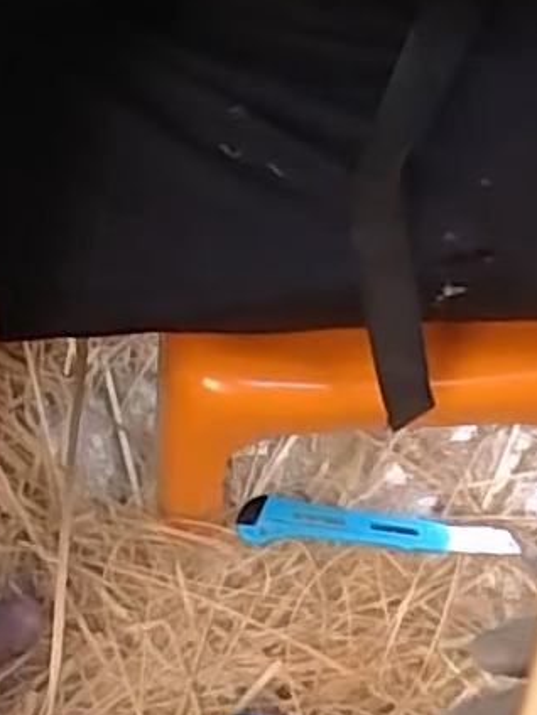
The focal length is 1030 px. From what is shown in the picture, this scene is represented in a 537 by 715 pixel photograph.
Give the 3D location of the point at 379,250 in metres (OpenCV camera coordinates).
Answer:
(0.044, -0.042, 0.416)

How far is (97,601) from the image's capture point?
0.670m

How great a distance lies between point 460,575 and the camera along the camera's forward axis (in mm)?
703

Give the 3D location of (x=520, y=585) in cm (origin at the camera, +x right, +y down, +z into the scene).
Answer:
(17.2, 15.6, 69.7)

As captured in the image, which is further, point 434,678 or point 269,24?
point 434,678

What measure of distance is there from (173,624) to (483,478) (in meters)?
0.244

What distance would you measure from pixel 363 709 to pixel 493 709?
289mm

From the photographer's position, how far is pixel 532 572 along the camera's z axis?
0.701 metres

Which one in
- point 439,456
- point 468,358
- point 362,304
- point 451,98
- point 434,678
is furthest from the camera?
point 439,456

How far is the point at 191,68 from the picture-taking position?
1.300ft

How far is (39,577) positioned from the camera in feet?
2.244

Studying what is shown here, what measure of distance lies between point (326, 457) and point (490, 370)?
0.216 m

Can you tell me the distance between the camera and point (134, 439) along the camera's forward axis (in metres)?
0.759

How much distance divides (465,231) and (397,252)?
0.100 feet

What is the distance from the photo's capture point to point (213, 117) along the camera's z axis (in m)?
0.405

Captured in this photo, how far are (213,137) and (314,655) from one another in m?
0.379

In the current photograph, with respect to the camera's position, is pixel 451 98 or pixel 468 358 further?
pixel 468 358

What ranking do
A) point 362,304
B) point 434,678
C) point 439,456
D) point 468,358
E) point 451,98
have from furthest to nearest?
point 439,456, point 434,678, point 468,358, point 362,304, point 451,98

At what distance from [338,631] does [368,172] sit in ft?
1.192

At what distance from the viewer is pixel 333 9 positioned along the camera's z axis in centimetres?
39.5

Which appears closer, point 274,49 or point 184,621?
point 274,49

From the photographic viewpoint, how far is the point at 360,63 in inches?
15.90

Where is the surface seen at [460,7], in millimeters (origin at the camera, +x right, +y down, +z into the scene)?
(69, -125, 382)
